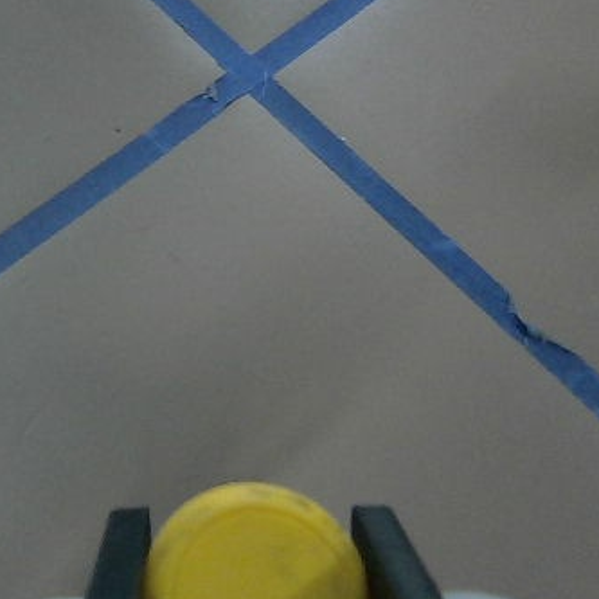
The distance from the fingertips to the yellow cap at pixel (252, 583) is 3.3 centimetres.
